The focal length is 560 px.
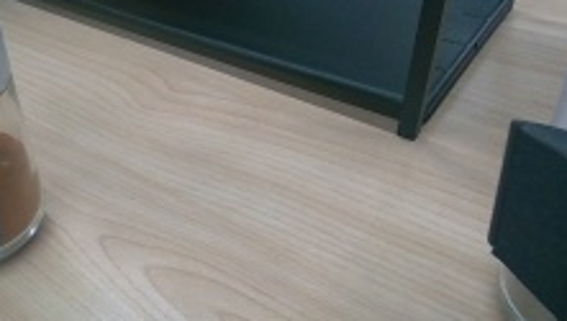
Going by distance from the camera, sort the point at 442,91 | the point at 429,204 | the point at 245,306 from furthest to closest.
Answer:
the point at 442,91
the point at 429,204
the point at 245,306

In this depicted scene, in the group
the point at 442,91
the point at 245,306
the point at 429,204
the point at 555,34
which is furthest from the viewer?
the point at 555,34

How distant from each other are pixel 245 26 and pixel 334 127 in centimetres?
12.7

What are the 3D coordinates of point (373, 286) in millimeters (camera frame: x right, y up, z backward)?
(35, -50, -240)

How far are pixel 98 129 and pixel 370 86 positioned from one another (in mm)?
166

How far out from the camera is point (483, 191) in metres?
0.289

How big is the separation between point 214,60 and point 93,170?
13.7 cm

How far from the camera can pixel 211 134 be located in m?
0.322

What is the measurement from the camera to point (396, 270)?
0.811 ft

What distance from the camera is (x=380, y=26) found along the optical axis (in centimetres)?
41.8

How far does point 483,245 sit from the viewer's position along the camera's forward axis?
0.858 feet

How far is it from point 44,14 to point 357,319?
386 mm

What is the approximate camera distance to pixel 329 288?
23.8cm

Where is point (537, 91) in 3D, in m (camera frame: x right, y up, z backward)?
(0.153, 0.044, -0.366)

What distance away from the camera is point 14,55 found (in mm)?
400

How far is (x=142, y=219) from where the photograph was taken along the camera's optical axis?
265mm

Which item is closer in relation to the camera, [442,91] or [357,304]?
[357,304]

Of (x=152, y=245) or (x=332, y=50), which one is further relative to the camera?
(x=332, y=50)

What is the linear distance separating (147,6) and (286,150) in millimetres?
207

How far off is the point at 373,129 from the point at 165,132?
0.119m

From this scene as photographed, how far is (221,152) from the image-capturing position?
0.308 metres

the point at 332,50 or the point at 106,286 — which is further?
the point at 332,50

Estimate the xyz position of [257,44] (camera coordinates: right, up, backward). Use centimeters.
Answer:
(-1.8, 8.0, -38.6)
